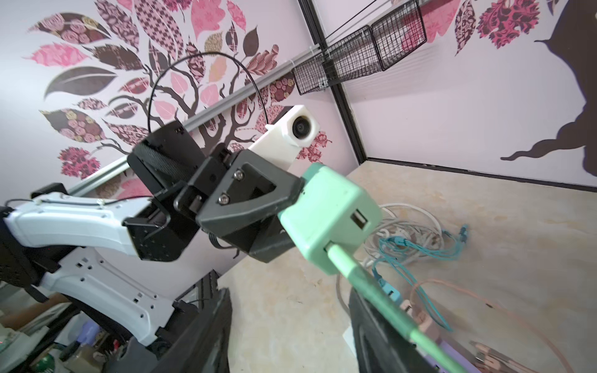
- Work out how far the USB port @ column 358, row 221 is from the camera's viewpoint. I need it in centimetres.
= 9.6
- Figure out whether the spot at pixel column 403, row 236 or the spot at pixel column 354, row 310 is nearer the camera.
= spot at pixel column 354, row 310
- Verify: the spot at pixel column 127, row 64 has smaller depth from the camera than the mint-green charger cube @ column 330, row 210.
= no
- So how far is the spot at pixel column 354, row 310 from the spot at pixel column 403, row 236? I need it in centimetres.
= 41.9
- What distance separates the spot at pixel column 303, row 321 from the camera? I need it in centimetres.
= 43.2
